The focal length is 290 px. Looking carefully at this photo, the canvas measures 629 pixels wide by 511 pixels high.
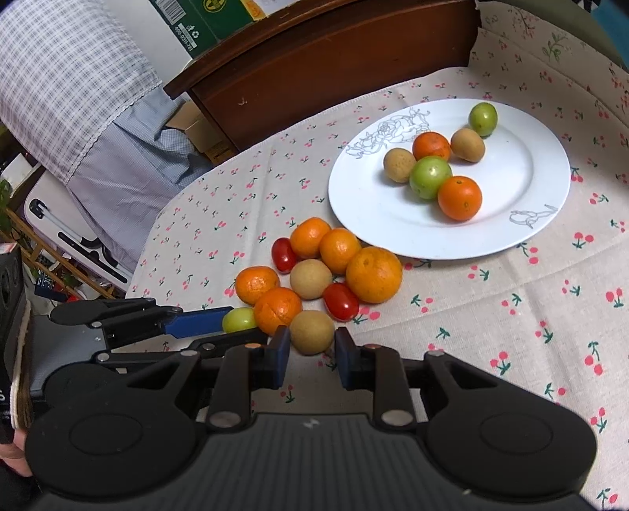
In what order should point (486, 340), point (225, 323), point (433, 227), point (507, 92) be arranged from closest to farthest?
point (486, 340)
point (433, 227)
point (225, 323)
point (507, 92)

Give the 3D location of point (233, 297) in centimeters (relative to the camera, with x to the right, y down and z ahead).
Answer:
(-6.7, 2.8, 24.6)

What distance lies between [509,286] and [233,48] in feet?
1.328

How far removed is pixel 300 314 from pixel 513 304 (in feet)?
0.387

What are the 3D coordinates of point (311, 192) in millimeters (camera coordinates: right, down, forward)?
(0, -71, 281)

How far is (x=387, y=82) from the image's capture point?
0.344 meters

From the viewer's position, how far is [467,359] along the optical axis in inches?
5.13

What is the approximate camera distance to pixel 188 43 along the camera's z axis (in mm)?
300

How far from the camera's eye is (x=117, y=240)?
0.624 meters

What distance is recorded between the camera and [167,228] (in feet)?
1.334

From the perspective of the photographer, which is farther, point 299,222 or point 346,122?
point 346,122

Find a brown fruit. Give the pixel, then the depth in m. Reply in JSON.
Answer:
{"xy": [312, 330], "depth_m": 0.141}

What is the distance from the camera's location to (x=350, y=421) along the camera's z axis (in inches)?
2.20

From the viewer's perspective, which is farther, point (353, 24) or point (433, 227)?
point (353, 24)

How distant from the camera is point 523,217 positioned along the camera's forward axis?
0.146 meters

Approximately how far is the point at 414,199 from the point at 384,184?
35 mm

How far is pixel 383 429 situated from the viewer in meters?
0.055

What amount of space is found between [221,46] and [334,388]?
41.1cm
